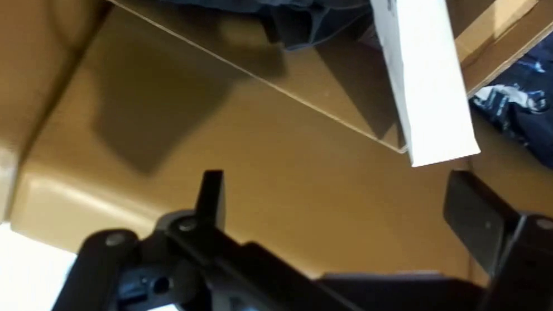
Q: Please tell me the depth of the spot at pixel (x=201, y=102) as seen from the camera. (Unit: inches)
A: 17.9
Q: What's the camera depth reading for the spot at pixel (x=270, y=192) in inches?
A: 17.5
Q: Tell me the distance between the spot at pixel (x=270, y=192) and the spot at pixel (x=198, y=261). (Unit: inches)
A: 13.5
Q: Who's closer to the camera, the spot at pixel (x=198, y=261) or the spot at pixel (x=347, y=186)?
A: spot at pixel (x=198, y=261)
Q: If you stretched a string from the spot at pixel (x=64, y=166) straight to the spot at pixel (x=255, y=152), how long would it be in inches?
A: 7.6
Q: I'd like the distance from the camera to the spot at pixel (x=347, y=254). (Unit: inches)
A: 17.9
